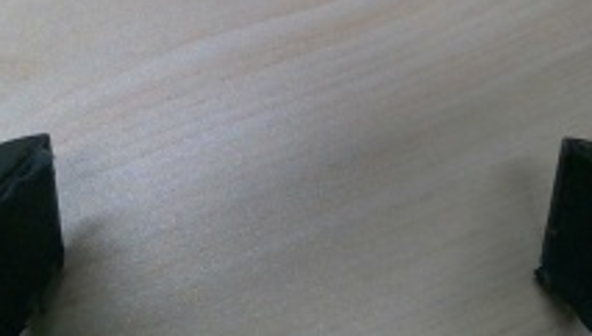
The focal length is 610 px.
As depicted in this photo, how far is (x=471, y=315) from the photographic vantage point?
103mm

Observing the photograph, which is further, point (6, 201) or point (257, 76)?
point (257, 76)

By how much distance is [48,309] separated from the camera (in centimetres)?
9.9

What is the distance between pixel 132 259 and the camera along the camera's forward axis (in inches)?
4.05

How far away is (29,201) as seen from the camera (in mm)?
79

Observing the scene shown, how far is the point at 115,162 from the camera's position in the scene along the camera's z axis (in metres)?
0.110

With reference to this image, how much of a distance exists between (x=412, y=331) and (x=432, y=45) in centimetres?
5.8

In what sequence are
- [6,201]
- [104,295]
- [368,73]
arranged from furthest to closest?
[368,73], [104,295], [6,201]

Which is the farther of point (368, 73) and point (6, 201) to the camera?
point (368, 73)

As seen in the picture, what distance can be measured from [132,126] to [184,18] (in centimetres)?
2.7

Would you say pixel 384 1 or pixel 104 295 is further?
pixel 384 1

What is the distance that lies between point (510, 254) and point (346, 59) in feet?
0.157

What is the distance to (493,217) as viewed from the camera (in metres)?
0.111

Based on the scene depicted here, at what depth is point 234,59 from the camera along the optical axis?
0.397 feet

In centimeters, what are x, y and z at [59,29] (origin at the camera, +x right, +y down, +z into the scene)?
(-4.9, -2.9, 12.2)

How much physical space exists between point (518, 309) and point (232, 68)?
6.8 centimetres

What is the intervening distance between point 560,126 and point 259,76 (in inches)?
2.31

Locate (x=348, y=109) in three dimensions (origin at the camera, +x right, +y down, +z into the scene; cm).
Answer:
(1.0, -1.1, 11.8)

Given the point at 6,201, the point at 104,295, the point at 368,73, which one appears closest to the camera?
the point at 6,201

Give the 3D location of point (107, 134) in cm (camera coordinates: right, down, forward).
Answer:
(-3.6, -0.6, 11.2)

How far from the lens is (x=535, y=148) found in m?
0.117

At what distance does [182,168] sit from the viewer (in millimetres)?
111

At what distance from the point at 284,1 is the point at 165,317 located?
7.0cm
